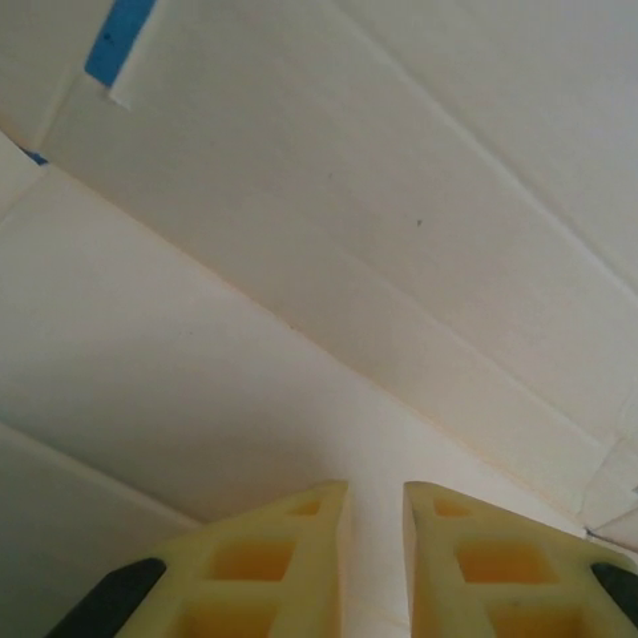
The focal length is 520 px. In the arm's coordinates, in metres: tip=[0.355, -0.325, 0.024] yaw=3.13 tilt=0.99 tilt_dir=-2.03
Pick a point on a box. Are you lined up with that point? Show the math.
Box: at (448, 200)
Spot straight below the gripper: (348, 509)
Error right in the picture ≈ 0.000 m
Error up in the picture ≈ 0.053 m
Picture right, in the arm's axes = (cos(yaw), sin(yaw)) = (cos(3.13), sin(3.13)) = (-1.000, 0.012)
Picture up, in the arm's axes = (-sin(yaw), cos(yaw)) = (-0.012, -1.000)
Move = error right × picture right + error up × picture up = 0.000 × (-1.000, 0.012) + 0.053 × (-0.012, -1.000) = (-0.001, -0.053) m
Goal = tip + move = (0.355, -0.325) + (-0.001, -0.053) = (0.354, -0.378) m
Length of the move = √((-0.001)² + (-0.053)²) = 0.053 m
Lined up (within 0.02 m)? 0.053 ≥ 0.02, so no
